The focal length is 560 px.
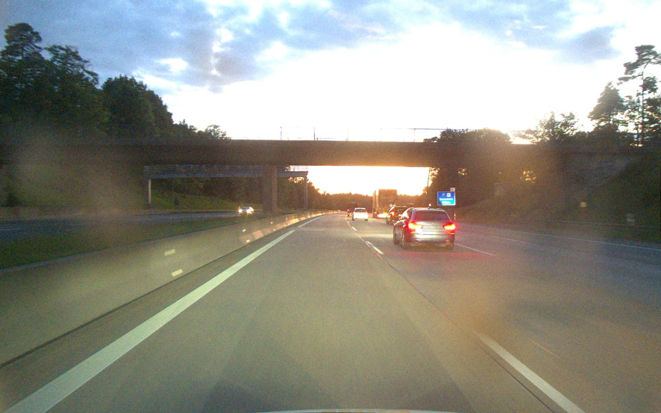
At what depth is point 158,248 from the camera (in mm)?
10645

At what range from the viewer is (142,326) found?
677 centimetres

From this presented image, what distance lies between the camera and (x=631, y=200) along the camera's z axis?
127 feet

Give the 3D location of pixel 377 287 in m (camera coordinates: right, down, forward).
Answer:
(0.77, 1.48, 10.29)

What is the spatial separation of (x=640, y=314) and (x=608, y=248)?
564 inches

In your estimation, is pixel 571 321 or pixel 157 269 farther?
pixel 157 269

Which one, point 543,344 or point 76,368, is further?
point 543,344

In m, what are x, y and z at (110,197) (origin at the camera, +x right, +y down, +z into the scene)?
(-32.31, -0.75, 79.74)

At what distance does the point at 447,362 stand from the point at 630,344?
2.32 meters

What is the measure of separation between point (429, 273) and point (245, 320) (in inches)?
242

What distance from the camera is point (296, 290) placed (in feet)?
31.9

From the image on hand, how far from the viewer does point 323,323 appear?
23.3ft

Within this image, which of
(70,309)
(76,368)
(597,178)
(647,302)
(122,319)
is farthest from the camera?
(597,178)

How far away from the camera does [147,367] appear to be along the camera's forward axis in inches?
203

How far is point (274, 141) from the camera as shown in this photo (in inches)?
1720

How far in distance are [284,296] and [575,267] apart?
816 cm

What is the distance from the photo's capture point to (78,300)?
7.00 metres

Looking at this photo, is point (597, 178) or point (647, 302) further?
point (597, 178)

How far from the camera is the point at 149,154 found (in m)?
45.2

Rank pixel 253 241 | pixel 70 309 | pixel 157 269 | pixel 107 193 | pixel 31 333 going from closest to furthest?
pixel 31 333 < pixel 70 309 < pixel 157 269 < pixel 253 241 < pixel 107 193

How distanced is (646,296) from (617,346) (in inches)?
165

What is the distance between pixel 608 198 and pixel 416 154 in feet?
47.7

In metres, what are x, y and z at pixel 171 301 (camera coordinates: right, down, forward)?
(-2.50, 1.43, 8.47)
